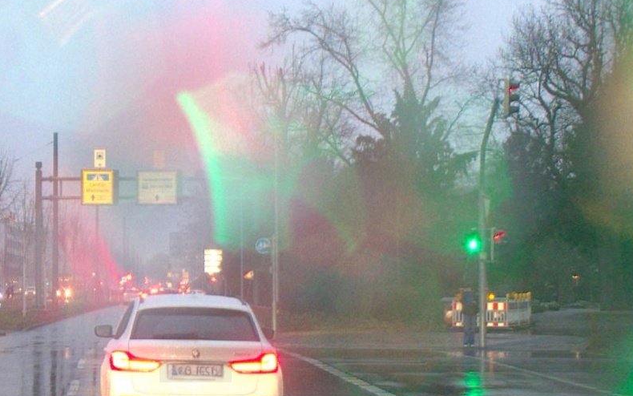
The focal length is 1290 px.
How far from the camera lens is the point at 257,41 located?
6509cm

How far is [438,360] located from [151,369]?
3951 cm

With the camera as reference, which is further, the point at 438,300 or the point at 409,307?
the point at 438,300

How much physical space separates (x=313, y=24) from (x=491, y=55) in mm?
55508

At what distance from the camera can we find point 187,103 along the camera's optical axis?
64950mm

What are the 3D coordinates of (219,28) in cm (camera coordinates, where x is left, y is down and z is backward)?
(489, -805, -6492)

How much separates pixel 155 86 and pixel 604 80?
5303cm

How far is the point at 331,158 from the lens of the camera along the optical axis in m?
57.2

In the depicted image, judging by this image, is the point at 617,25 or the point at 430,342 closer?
the point at 617,25

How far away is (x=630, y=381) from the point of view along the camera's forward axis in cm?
1305

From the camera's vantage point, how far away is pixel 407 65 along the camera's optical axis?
218 ft

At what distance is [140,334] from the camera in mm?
11925

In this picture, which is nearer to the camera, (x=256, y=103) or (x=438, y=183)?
(x=438, y=183)

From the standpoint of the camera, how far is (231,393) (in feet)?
39.4

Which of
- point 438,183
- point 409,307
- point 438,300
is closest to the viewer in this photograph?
point 409,307

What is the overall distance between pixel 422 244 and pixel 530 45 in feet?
154

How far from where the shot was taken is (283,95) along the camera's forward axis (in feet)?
215

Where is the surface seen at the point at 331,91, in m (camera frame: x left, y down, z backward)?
(-0.73, -5.13, -66.60)

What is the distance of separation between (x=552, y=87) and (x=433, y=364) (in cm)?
3830

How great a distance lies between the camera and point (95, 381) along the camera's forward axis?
38.7ft

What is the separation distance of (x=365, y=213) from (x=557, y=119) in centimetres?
4360

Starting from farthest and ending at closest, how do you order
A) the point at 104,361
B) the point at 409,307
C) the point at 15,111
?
the point at 15,111 > the point at 409,307 > the point at 104,361

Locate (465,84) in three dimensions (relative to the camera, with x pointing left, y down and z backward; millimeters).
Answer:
(-1493, -1090, -13394)
